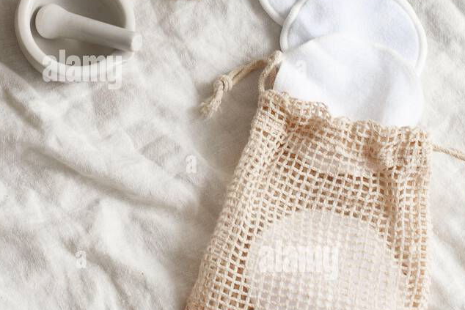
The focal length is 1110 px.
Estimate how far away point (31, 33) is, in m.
0.604
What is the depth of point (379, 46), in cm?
61.1
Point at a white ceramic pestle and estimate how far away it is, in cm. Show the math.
Pixel: (83, 28)
Opposite edges: (35, 16), (140, 43)
Apparent size = √((140 - 35)² + (43 - 16)²) = 108 px
Physical size ≈ 5.8 cm
Distance = focal length × physical size / apparent size = 1110 × 5.8 / 108 = 59.6 cm
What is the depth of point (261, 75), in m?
0.610
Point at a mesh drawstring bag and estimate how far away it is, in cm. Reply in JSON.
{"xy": [323, 237], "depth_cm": 59.0}
